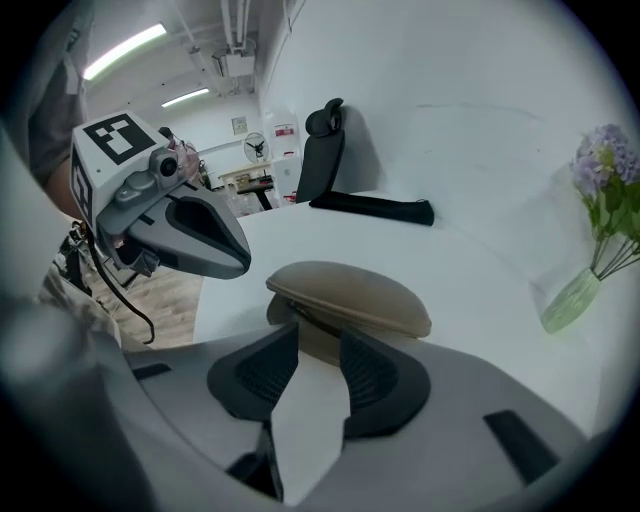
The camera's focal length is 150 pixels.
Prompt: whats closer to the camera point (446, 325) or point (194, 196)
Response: point (194, 196)

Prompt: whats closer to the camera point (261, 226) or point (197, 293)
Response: point (261, 226)

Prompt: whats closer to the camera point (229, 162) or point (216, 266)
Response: point (216, 266)

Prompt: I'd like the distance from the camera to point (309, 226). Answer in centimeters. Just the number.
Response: 36.9

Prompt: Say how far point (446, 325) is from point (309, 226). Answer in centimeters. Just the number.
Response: 33.2

